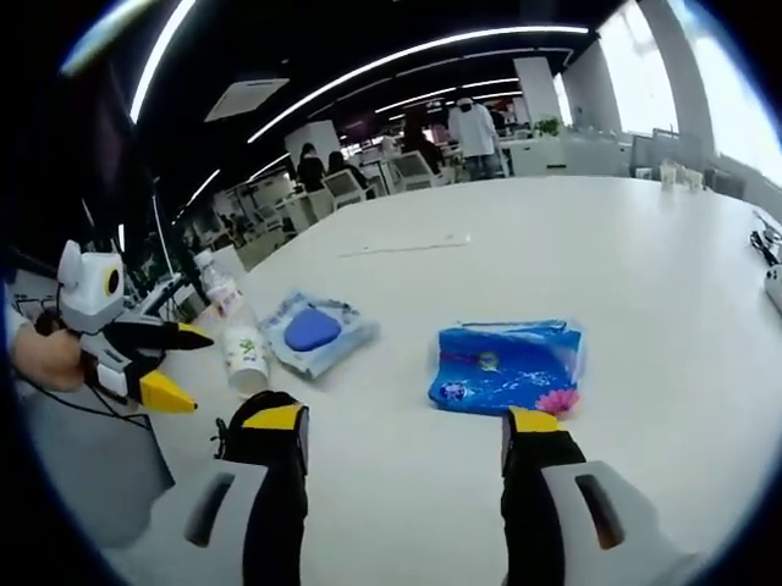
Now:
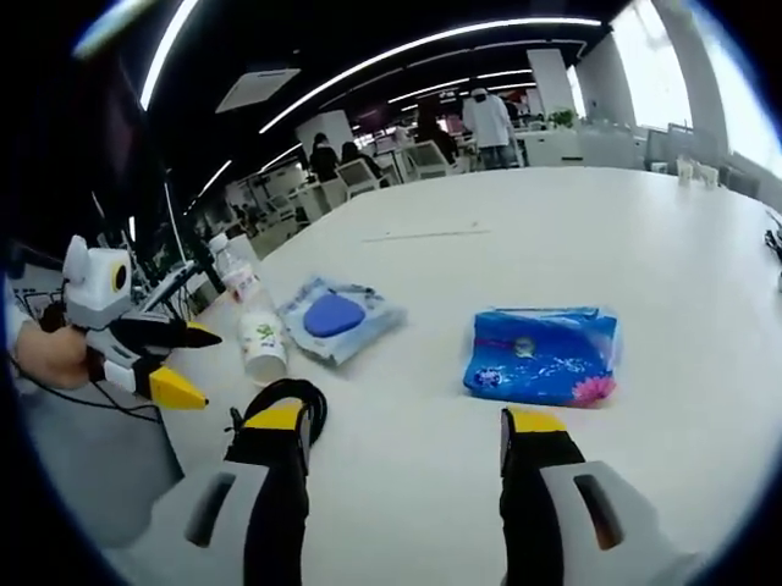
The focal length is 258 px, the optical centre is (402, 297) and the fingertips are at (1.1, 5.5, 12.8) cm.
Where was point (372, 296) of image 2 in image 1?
[348, 311]
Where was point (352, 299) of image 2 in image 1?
[330, 314]
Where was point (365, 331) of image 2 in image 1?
[341, 345]
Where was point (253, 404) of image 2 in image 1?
[237, 414]
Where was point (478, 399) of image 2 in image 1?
[443, 412]
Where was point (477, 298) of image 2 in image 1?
[447, 313]
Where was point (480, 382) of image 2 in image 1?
[445, 395]
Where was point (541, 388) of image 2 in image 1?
[504, 401]
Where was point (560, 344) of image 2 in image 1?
[524, 358]
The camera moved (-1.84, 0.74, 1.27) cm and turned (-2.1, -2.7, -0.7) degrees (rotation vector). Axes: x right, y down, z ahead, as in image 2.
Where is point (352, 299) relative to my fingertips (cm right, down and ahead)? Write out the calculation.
Match in image 1: (330, 314)
Lens distortion: small
Without the rotation = (330, 314) rotated by (2.1, 2.7, 0.7) degrees = (343, 304)
Parallax in x = 343 − 352 = -9 px, too small to triangulate
Depth ≈ 37.3 cm
Right of the camera = (x − centre x) × depth ÷ focal length = (352 − 402) × 37.3 ÷ 258 = -7.2 cm
Down from the camera = (y − centre y) × depth ÷ focal length = (299 − 297) × 37.3 ÷ 258 = 0.3 cm
Offset = (right, down, depth) − fingertips = (-7.2, 0.3, 37.3) − (1.1, 5.5, 12.8) = (-8.3, -5.2, 24.5) cm
Would closing now pinch that exact spot? no
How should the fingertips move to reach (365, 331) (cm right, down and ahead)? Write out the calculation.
Match in image 1: (341, 345)
Lens distortion: too large to triangulate
Depth ≈ 29.0 cm
Right of the camera = (x − centre x) × depth ÷ focal length = (365 − 402) × 29.0 ÷ 258 = -4.2 cm
Down from the camera = (y − centre y) × depth ÷ focal length = (331 − 297) × 29.0 ÷ 258 = 3.8 cm
Offset = (right, down, depth) − fingertips = (-4.2, 3.8, 29.0) − (1.1, 5.5, 12.8) = (-5.3, -1.7, 16.2) cm
Would closing now pinch that exact spot? no
